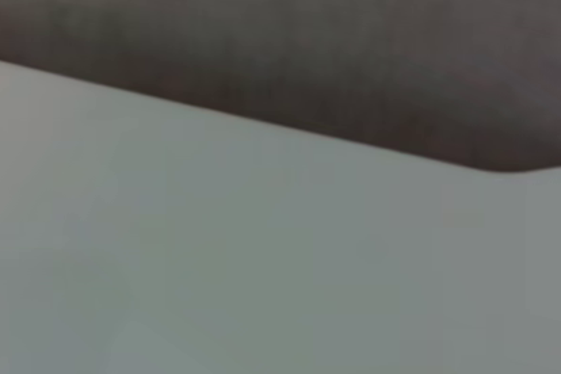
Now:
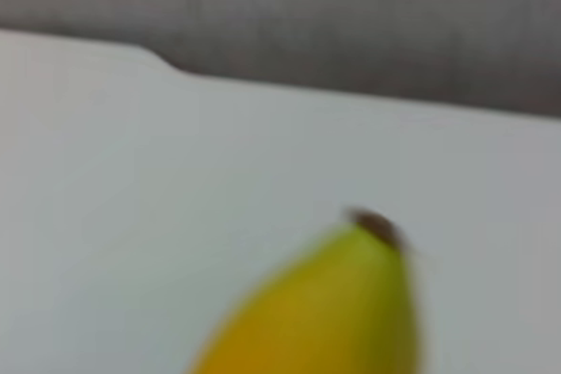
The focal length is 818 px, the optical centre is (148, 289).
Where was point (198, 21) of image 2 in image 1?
out of view
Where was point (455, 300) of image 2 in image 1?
[197, 296]
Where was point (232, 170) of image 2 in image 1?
[5, 155]
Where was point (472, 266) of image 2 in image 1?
[216, 264]
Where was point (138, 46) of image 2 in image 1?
out of view
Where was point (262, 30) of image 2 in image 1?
[52, 16]
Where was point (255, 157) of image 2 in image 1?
[30, 145]
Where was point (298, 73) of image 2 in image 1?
[88, 64]
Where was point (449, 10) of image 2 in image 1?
[223, 16]
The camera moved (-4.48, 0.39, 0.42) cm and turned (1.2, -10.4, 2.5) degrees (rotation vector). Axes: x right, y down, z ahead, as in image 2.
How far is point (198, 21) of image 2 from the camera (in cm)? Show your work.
Same point in image 1: out of view, so can't triangulate
Estimated depth: about 54.3 cm
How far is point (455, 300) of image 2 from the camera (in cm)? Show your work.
Same point in image 1: (197, 296)
Lens distortion: small
With the camera's turn undone = (197, 296) rotated by (-1.2, 10.4, -2.5) degrees = (350, 308)
Parallax in x = 350 - 455 = -105 px
Pixels from centre = 350 - 148 = 202 px
Depth = (focal length * move right - pixels from centre * move ahead) / parallax = (818 * (-4.48) - 202 * 0.42) / (-105) = (-3664.64 - 84.84) / (-105) = -3749.48 / (-105) = 35.7 cm
